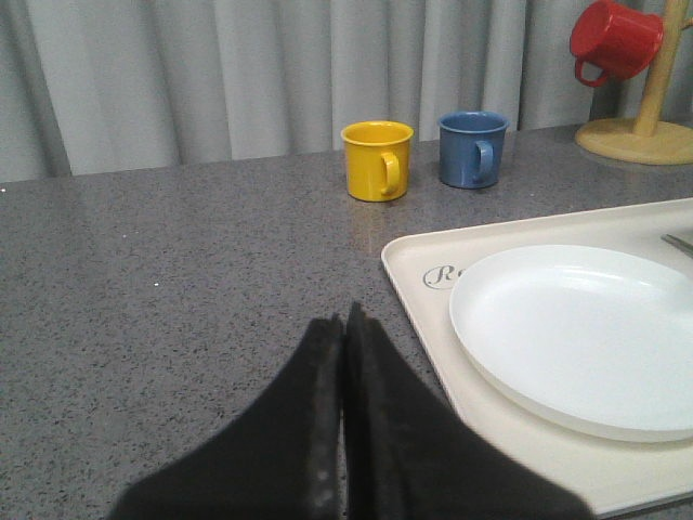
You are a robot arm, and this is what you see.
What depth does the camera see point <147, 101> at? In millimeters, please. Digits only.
658

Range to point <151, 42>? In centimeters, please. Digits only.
63.8

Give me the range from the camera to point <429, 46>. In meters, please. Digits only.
0.705

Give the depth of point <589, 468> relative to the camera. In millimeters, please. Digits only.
277

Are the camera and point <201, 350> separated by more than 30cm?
Yep

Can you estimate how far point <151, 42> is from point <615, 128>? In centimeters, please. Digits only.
61.3

